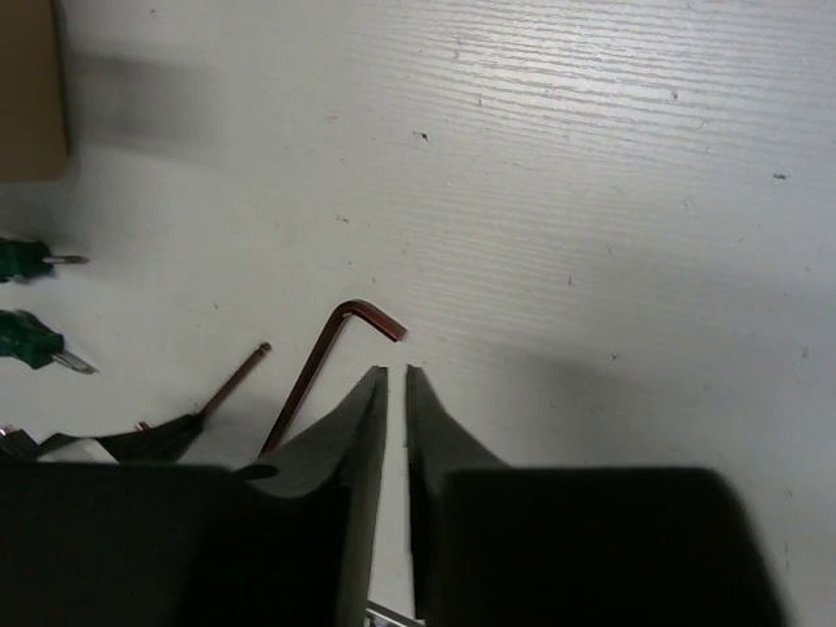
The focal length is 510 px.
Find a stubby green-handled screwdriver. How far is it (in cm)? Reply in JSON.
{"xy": [28, 340], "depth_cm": 37.5}
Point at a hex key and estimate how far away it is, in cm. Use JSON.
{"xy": [363, 310], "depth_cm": 28.0}
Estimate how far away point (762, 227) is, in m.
0.207
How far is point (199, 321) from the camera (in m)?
0.333
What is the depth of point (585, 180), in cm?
22.6
